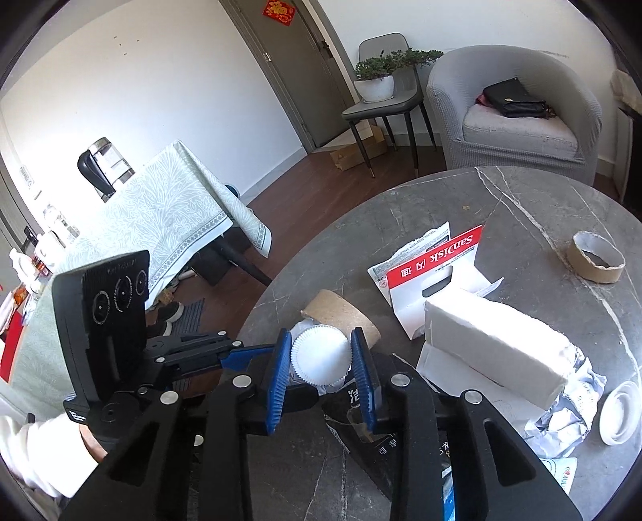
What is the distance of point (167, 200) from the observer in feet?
1.715

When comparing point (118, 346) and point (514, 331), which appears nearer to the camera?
point (514, 331)

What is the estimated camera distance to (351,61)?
1214 millimetres

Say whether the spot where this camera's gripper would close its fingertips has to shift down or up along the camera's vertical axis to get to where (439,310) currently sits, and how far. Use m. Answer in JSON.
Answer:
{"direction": "up", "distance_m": 0.019}

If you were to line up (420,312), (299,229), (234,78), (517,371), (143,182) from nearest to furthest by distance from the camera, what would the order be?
(517,371) → (420,312) → (143,182) → (299,229) → (234,78)

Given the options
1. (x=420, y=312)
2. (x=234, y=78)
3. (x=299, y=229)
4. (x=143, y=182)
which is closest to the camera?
(x=420, y=312)

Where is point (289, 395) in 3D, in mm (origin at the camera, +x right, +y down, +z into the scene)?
(-17, 68, 121)

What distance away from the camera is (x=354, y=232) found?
25.4cm

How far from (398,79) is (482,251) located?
1.406 meters

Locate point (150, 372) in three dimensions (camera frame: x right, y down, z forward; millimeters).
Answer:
(-109, 65, 121)

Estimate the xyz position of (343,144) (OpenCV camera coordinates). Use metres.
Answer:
(0.210, -1.159, 2.063)

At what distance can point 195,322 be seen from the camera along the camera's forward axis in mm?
1182

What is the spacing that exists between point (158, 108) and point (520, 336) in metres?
2.084

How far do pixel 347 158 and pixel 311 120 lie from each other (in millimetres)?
913

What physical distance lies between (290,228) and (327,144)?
54.24 inches

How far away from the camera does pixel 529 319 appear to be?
76mm

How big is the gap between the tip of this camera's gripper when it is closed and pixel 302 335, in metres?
0.019

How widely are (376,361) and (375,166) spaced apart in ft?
5.269

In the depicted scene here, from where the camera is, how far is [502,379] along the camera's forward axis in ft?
0.243

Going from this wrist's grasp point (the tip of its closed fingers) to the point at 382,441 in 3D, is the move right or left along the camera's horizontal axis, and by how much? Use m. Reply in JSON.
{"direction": "right", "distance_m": 0.029}

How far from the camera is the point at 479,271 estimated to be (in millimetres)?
161

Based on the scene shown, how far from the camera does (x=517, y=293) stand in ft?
0.442

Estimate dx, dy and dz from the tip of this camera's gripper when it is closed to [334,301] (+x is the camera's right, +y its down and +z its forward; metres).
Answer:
(0.008, -0.017, 0.018)

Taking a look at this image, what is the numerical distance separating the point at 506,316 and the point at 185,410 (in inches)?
5.10

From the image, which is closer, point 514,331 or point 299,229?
point 514,331

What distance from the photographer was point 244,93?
163.0cm

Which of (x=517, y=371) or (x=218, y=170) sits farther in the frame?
(x=218, y=170)
